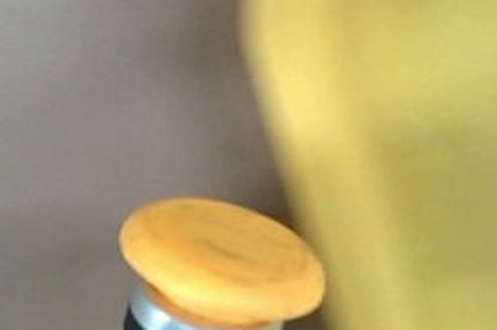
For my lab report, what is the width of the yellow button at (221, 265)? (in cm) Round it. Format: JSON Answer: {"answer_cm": 4}
